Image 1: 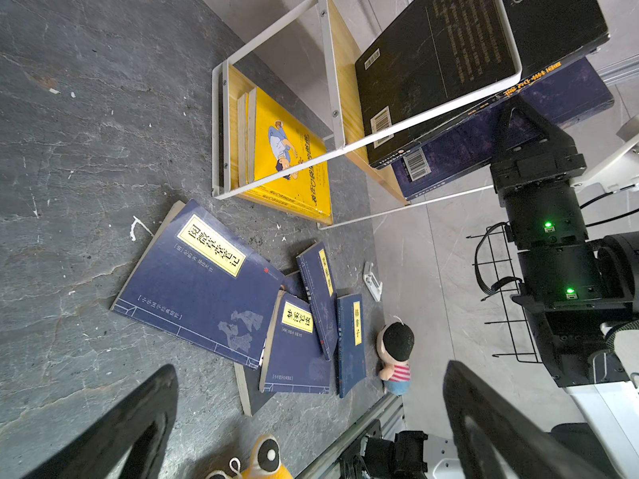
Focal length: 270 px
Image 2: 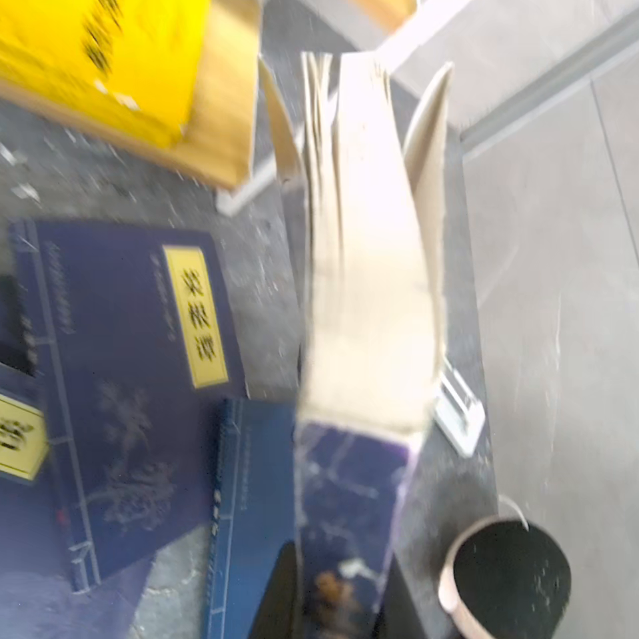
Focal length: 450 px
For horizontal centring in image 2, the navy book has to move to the right.
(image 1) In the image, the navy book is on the left.
